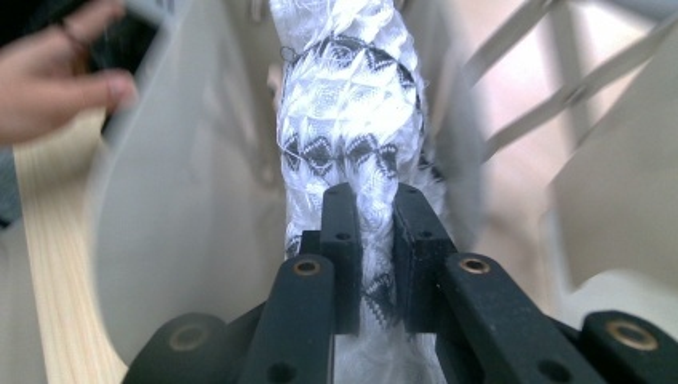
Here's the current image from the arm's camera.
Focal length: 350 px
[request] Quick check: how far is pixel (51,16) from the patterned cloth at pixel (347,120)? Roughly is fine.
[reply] Straight line: 0.26 m.
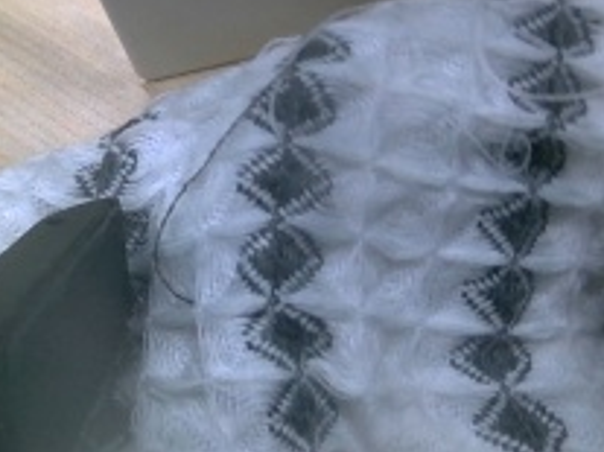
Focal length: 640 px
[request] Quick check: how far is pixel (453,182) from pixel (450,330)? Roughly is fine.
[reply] Straight line: 0.02 m.
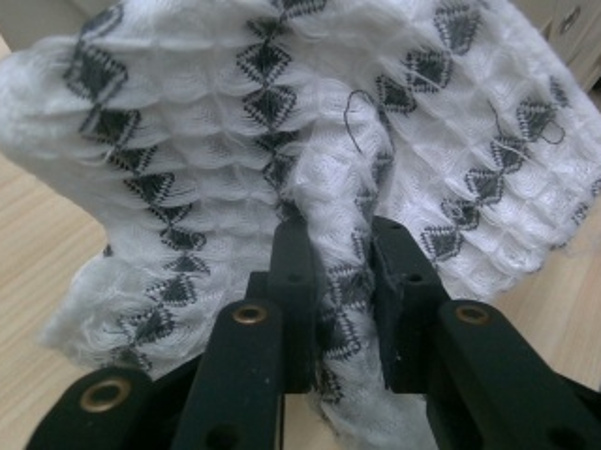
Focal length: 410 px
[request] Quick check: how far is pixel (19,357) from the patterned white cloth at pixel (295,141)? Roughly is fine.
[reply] Straight line: 0.15 m.
